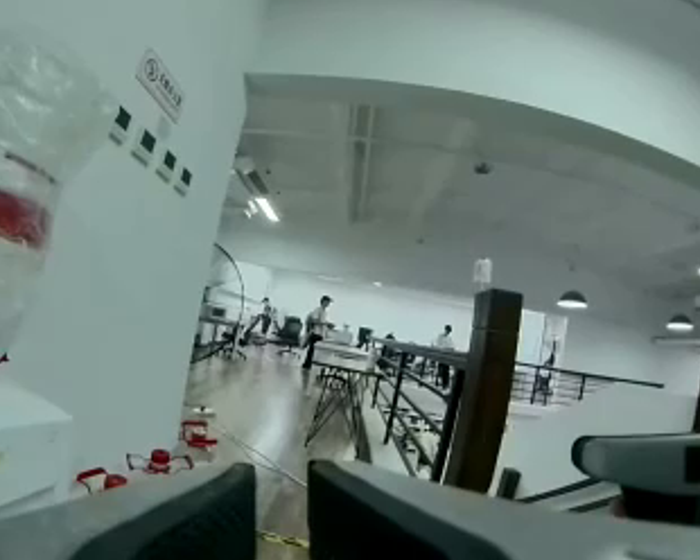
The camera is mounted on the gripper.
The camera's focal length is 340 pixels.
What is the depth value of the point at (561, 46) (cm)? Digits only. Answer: 156
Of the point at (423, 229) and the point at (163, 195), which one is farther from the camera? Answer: point at (423, 229)
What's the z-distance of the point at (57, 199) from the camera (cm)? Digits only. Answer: 36
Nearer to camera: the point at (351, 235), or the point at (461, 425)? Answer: point at (461, 425)
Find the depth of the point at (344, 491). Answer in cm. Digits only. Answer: 8
